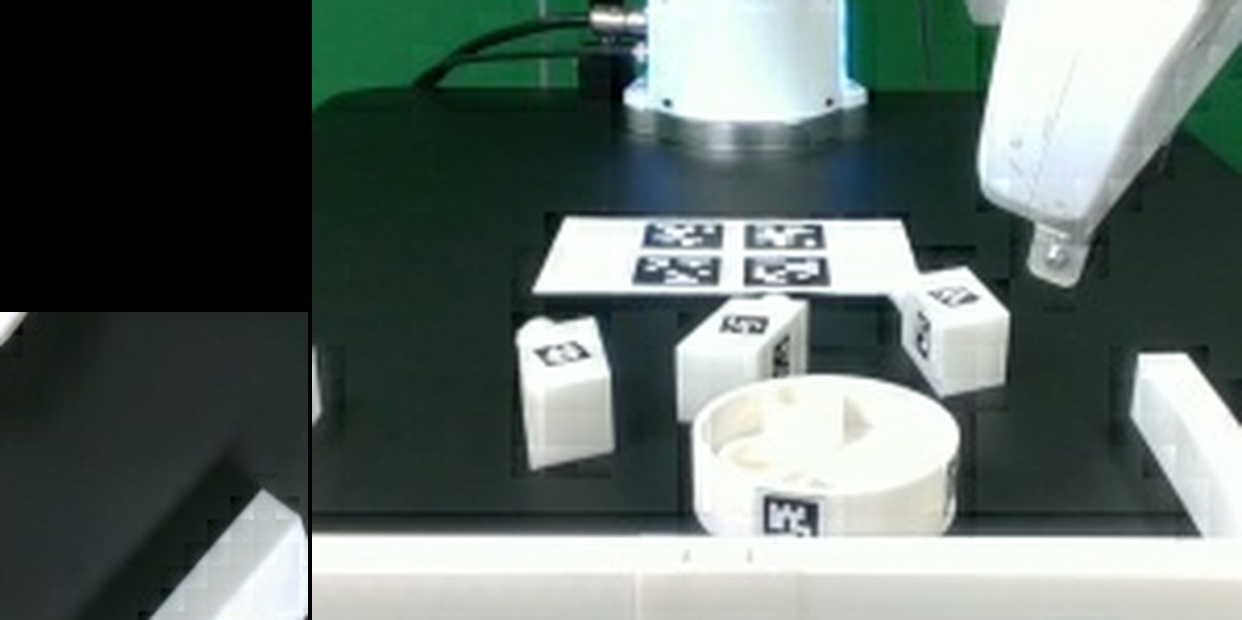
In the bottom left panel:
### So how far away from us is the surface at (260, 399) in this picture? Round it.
20 centimeters

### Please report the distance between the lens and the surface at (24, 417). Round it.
18 centimeters

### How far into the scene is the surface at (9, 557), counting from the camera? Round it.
18 centimeters

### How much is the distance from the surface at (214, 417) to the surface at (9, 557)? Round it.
9 centimeters

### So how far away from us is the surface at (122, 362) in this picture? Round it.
19 centimeters

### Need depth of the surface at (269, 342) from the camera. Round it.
20 centimeters

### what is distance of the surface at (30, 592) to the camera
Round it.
19 centimeters

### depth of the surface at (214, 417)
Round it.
20 centimeters

